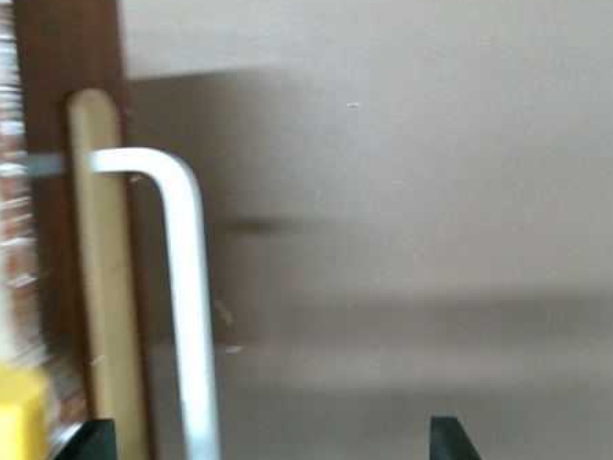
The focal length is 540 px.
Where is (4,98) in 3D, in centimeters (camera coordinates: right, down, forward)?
(-8.2, -3.6, 14.3)

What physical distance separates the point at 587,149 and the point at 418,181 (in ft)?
0.311

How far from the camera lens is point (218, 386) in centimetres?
33.5

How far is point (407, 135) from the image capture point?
12.11 inches

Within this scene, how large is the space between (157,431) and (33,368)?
212mm

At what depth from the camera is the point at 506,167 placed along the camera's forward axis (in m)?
0.303

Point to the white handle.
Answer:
[194,349]

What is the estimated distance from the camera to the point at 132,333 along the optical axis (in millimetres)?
194

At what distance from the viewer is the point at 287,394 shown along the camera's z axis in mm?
331

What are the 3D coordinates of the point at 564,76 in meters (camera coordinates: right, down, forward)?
(0.143, -0.085, 0.294)

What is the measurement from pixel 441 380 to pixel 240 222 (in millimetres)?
154

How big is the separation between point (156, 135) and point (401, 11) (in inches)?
6.35

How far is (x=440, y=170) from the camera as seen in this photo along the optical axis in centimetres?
30.7

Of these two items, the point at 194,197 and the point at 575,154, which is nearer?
the point at 194,197

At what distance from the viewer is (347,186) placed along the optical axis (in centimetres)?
31.4

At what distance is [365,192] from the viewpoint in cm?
31.3

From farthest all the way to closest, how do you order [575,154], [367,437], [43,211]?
[367,437] → [575,154] → [43,211]
